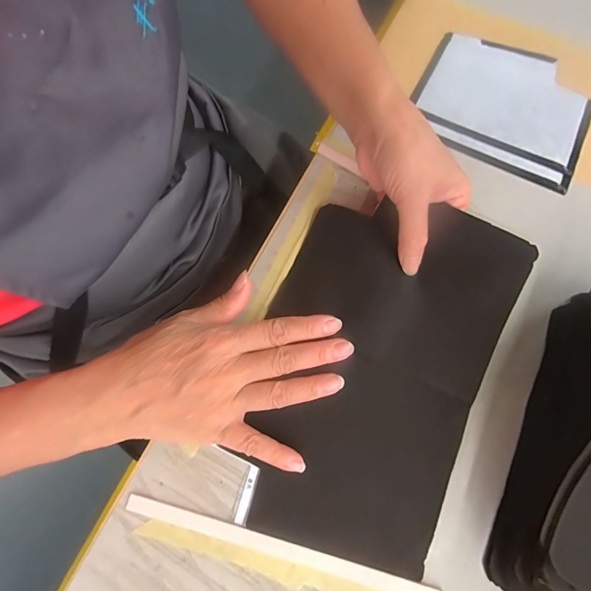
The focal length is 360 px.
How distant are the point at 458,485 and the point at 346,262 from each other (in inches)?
7.41

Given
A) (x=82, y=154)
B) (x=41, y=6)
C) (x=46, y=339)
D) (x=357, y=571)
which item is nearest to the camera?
(x=41, y=6)

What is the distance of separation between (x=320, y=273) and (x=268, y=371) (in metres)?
0.097

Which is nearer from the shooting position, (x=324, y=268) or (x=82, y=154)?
(x=82, y=154)

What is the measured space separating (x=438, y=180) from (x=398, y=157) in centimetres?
3.5

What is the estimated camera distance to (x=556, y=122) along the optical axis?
34.3 centimetres

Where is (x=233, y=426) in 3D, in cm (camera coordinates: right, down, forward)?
(-4.4, 9.2, 25.4)

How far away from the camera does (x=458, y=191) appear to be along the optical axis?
10.24 inches

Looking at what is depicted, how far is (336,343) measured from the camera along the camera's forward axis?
265mm

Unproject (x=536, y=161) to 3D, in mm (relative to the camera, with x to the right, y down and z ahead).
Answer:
(230, -128, 333)

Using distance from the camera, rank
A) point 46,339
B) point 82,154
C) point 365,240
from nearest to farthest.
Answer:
point 82,154 → point 365,240 → point 46,339

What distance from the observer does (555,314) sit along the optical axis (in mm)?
286

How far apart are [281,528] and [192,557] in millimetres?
62

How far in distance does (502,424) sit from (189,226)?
320mm

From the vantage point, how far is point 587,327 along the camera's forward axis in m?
0.252

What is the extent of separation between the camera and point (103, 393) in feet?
0.759

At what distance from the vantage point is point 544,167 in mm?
332

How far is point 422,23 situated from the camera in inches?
16.43

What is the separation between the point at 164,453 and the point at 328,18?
33.8 cm

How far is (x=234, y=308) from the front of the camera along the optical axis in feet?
0.878

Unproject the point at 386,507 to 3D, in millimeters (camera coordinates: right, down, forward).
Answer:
(65, 151, 254)

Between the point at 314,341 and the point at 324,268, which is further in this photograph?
the point at 324,268

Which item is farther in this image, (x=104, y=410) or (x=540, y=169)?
(x=540, y=169)
